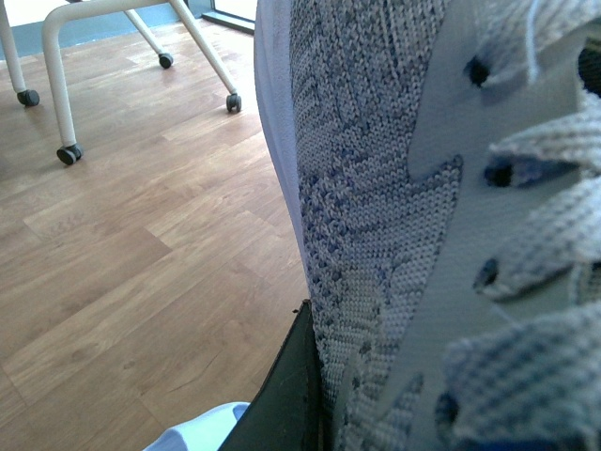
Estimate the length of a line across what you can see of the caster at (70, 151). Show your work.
True size ~ 6.0 cm
Endpoints: (61, 161), (78, 144)
Size in the image = sqrt((78 - 61)**2 + (161 - 144)**2) = 24 px
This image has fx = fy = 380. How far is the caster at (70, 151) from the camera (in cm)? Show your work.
Depth = focal length * true size / size in the image = 380 * 6.0 / 24 = 95.0 cm
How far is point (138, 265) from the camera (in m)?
0.74
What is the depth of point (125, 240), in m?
0.79
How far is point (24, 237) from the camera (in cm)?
78.7
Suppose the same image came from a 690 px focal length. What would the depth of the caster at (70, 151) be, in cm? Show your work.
Depth = focal length * true size / size in the image = 690 * 6.0 / 24 = 172.5 cm
